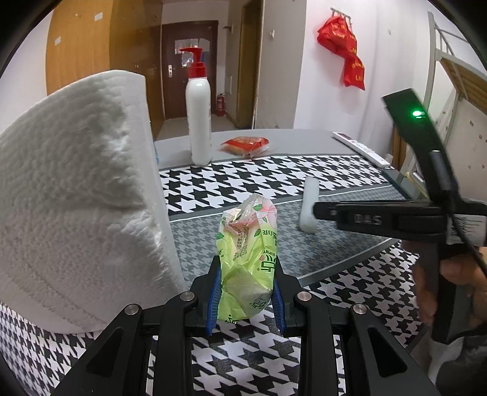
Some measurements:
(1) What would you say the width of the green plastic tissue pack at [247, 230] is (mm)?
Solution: Around 34 millimetres.
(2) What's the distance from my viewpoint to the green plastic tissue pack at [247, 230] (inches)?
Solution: Around 4.6 inches.
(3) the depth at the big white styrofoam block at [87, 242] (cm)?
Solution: Around 5.1 centimetres.
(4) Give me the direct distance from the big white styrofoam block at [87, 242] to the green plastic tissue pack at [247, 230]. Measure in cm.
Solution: Around 9.0 centimetres.
